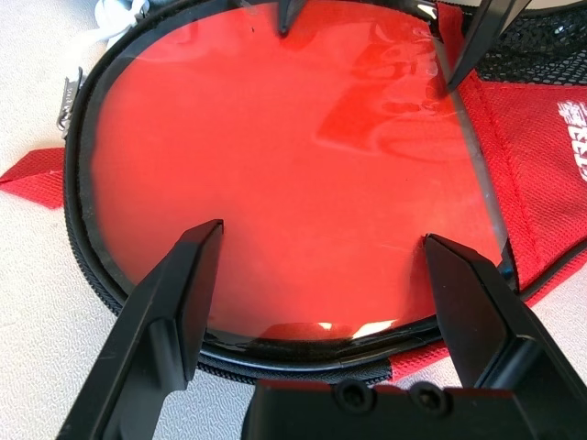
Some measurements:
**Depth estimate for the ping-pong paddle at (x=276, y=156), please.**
About 14.5 cm.

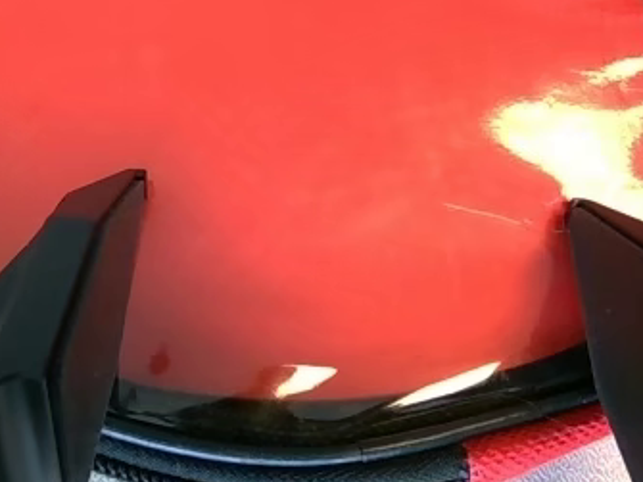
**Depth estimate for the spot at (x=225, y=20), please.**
About 14.1 cm.

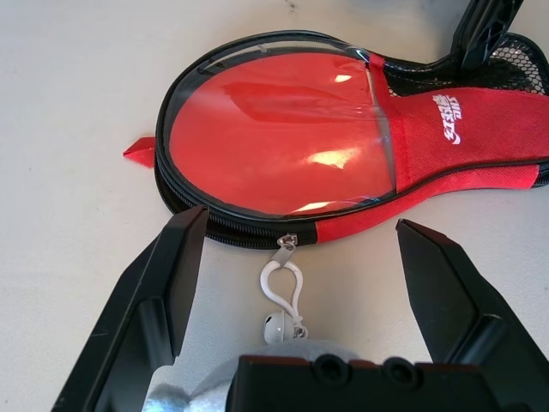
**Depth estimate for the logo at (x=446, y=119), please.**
About 22.0 cm.

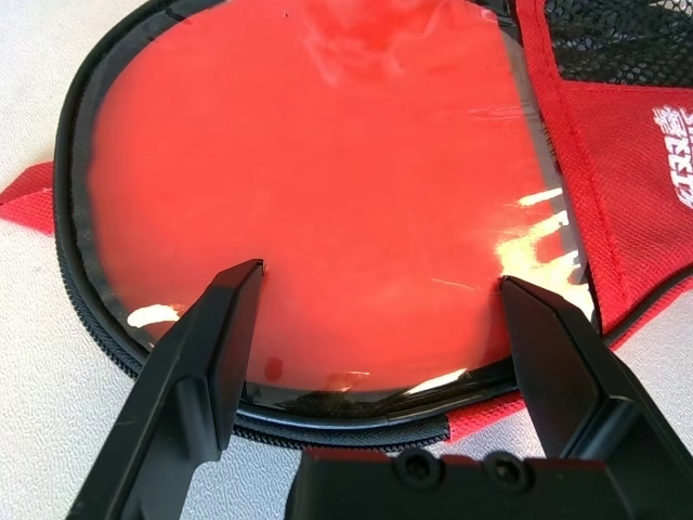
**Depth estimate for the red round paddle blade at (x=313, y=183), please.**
About 13.5 cm.

